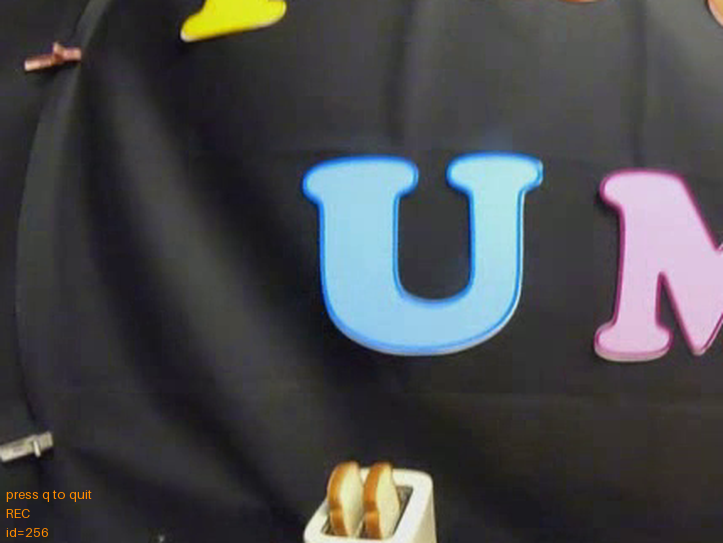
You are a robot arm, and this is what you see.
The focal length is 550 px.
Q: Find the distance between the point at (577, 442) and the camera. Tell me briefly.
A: Depth: 666 millimetres.
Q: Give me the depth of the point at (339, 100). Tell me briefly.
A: Approximately 744 millimetres.
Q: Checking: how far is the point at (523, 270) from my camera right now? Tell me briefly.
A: Somewhere near 692 millimetres.
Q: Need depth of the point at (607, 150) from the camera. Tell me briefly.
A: Looks like 681 millimetres.
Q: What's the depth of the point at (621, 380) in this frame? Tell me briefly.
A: Roughly 662 millimetres.
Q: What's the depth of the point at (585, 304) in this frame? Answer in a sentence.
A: It's roughly 676 millimetres from the lens.
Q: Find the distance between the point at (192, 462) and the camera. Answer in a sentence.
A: I'd say 756 millimetres.
